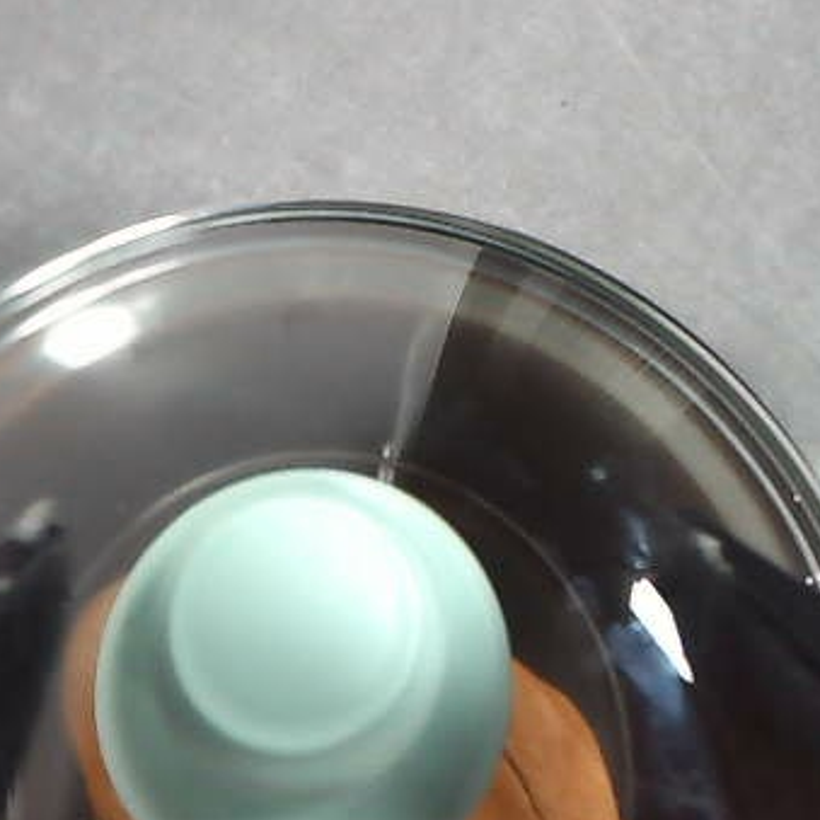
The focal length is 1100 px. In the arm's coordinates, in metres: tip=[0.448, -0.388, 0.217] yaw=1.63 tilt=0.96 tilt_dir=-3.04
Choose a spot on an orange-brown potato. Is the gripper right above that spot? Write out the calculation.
Orange-brown potato: pixel (550, 787)
Where the gripper would land: (375, 550)
Offset right in the image ≈ 0.020 m
Offset up in the image ≈ -0.017 m
Image right, in the arm's axes = (cos(yaw), sin(yaw)) = (cos(1.63), sin(1.63)) = (-0.059, 0.998)
Image up, in the arm's axes = (-sin(yaw), cos(yaw)) = (-0.998, -0.059)
Move = offset right × image right + offset up × image up = 0.020 × (-0.059, 0.998) + (-0.017) × (-0.998, -0.059) = (0.016, 0.021) m
Goal = tip + move = (0.448, -0.388) + (0.016, 0.021) = (0.464, -0.367) m
Length of the move = √(0.016² + 0.021²) = 0.026 m
Lined up (within 0.02 m)? 0.026 ≥ 0.02, so no
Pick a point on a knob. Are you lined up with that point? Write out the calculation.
Knob: pixel (298, 661)
Where the gripper would land: (375, 550)
Offset right in the image ≈ -0.007 m
Offset up in the image ≈ -0.015 m
Image right, in the arm's axes = (cos(yaw), sin(yaw)) = (cos(1.63), sin(1.63)) = (-0.059, 0.998)
Image up, in the arm's axes = (-sin(yaw), cos(yaw)) = (-0.998, -0.059)
Move = offset right × image right + offset up × image up = -0.007 × (-0.059, 0.998) + (-0.015) × (-0.998, -0.059) = (0.015, -0.006) m
Goal = tip + move = (0.448, -0.388) + (0.015, -0.006) = (0.463, -0.394) m
Length of the move = √(0.015² + (-0.006)²) = 0.016 m
Lined up (within 0.02 m)? 0.016 < 0.02, so yes
